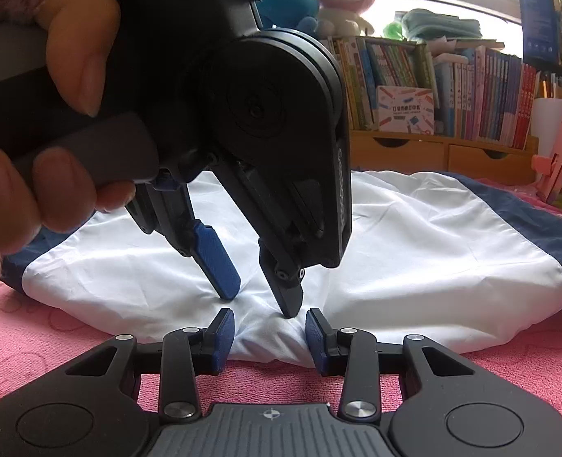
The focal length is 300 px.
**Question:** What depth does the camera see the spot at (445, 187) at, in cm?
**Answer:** Looks like 25.4 cm.

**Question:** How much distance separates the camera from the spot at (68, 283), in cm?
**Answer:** Somewhere near 16.3 cm.

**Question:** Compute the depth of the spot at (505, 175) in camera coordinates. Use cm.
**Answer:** The camera is 52.0 cm from the spot at (505, 175).

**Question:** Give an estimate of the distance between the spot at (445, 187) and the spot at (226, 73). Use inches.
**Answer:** 9.7 in or so.

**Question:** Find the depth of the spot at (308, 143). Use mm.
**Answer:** Around 79 mm.

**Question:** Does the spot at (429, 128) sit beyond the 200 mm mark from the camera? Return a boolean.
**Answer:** True

